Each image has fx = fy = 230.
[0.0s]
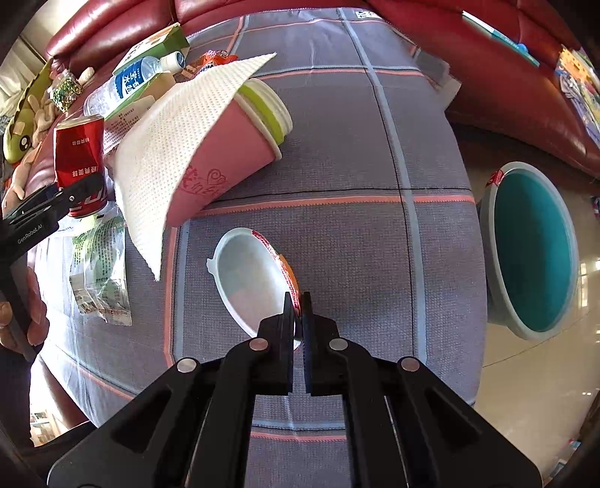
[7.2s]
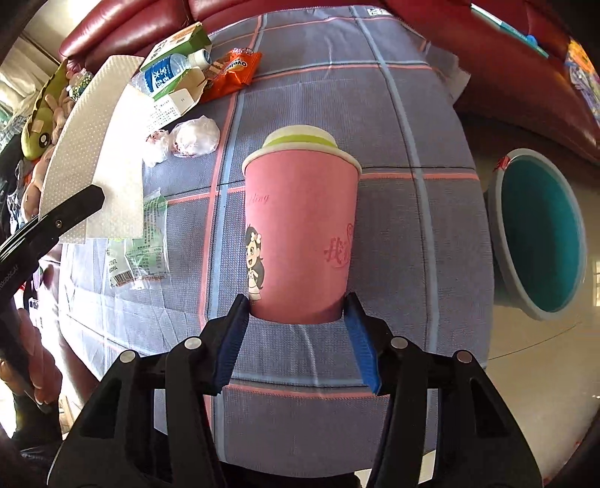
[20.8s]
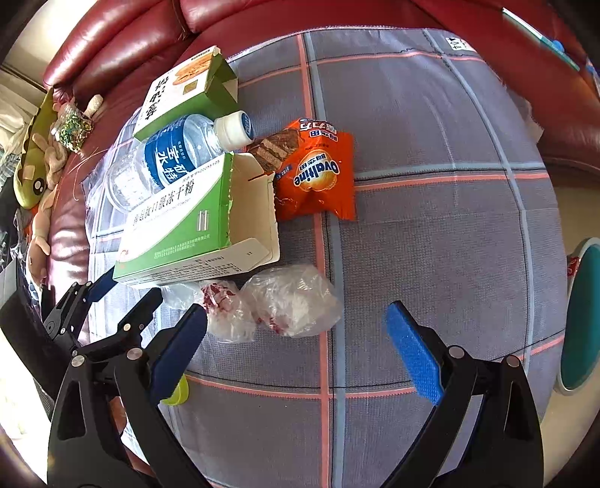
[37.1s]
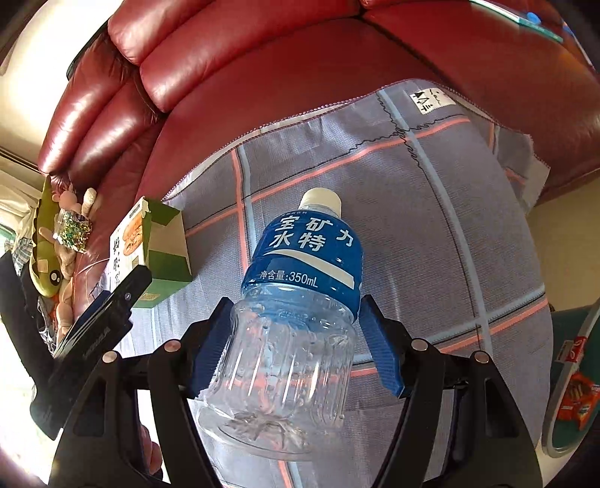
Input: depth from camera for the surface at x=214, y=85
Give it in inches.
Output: 18.4
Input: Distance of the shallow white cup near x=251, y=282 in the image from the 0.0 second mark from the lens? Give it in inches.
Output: 5.1
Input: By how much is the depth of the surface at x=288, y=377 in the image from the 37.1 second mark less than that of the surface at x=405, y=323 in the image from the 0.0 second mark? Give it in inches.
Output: 1.7
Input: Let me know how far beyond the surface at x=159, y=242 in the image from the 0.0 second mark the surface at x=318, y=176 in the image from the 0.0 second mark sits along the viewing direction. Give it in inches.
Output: 2.5
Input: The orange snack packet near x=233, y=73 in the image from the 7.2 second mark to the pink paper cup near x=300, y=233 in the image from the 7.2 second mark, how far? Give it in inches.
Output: 8.5
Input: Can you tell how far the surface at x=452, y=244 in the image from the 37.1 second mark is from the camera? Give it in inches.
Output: 5.2
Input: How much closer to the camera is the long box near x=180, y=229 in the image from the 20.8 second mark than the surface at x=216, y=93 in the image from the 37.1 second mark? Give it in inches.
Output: 12.0
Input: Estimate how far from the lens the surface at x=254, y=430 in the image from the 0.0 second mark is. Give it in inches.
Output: 4.6
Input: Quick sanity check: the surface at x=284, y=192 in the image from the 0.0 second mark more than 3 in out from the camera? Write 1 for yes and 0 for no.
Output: 1
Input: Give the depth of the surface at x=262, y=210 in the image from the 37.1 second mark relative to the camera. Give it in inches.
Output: 8.2
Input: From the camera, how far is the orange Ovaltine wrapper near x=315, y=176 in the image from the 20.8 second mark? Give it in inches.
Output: 5.6
